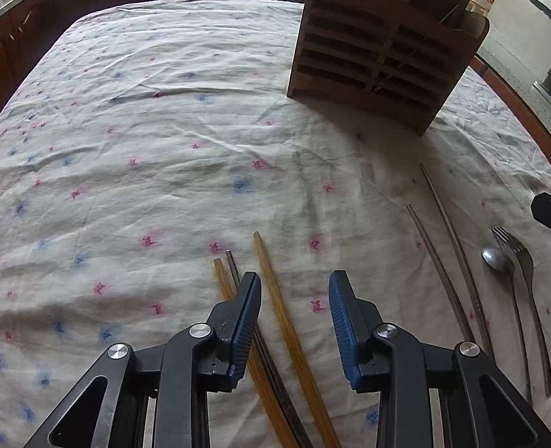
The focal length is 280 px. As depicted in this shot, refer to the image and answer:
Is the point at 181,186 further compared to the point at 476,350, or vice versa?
the point at 181,186

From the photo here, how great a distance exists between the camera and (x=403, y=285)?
6.27 inches

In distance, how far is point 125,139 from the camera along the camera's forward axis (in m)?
0.183

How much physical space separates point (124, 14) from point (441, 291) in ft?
1.814

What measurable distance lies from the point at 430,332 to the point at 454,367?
0.099 m

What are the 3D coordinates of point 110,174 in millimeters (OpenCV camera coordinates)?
(-113, -32, 166)

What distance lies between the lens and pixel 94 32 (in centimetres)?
28.0

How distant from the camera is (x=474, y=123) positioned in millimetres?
283

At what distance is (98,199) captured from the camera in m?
0.156

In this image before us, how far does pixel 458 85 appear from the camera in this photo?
0.340 m

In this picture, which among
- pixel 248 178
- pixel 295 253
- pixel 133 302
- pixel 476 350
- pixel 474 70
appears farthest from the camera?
pixel 474 70

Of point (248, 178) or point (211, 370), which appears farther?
point (248, 178)

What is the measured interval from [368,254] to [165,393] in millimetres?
142

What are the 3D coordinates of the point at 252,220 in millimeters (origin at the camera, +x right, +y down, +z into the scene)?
(-14, -2, 167)

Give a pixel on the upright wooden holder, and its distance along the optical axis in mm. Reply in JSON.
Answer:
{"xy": [377, 45], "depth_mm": 179}

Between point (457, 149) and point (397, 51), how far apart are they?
0.429 feet

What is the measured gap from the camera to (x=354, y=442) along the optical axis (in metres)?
0.109

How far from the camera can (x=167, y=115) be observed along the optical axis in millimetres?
201
